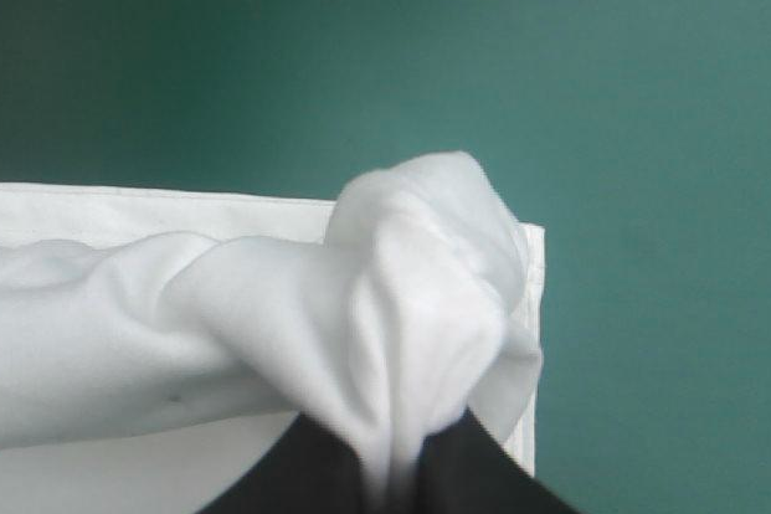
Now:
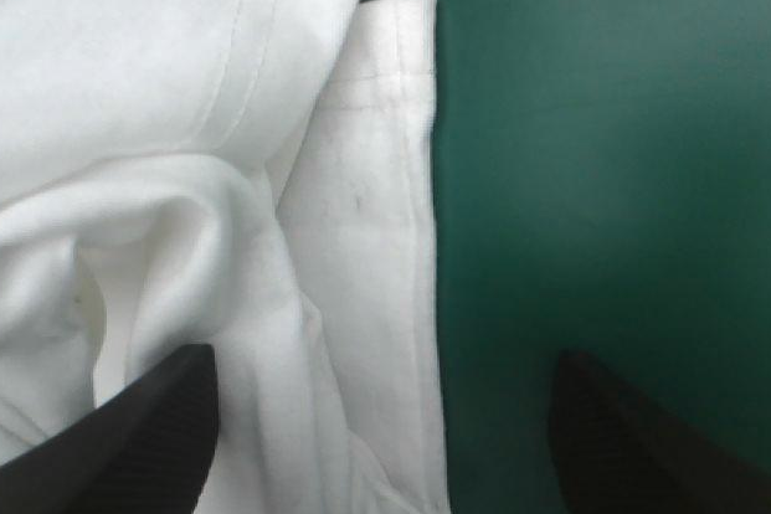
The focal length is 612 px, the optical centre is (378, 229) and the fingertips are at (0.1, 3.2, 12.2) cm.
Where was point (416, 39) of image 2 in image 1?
[539, 248]
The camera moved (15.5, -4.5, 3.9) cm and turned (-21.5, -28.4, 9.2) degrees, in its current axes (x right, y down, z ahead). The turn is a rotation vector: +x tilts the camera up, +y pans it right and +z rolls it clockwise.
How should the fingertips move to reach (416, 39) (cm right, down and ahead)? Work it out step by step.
In image 1: (539, 248)
Lens distortion: small
Without the rotation = (539, 248) rotated by (21.5, 28.4, -9.2) degrees = (968, -102)
Parallax in x = 968 - 416 = 552 px
Pixels from centre = 968 - 378 = 590 px
Depth = (focal length · move right - pixels from centre · move ahead) / parallax = (612 · 15.5 - 590 · 3.9) / 552 = (9486 - 2301) / 552 = 7185 / 552 = 13.0 cm
Right of the camera = (x - centre x) · depth / focal length = (416 - 378) · 13.0 / 612 = 0.8 cm
Down from the camera = (y - centre y) · depth / focal length = (39 - 229) · 13.0 / 612 = -4.0 cm
Offset = (right, down, depth) - fingertips = (0.8, -4.0, 13.0) - (0.1, 3.2, 12.2) = (0.7, -7.2, 0.8) cm
Between the fingers? no
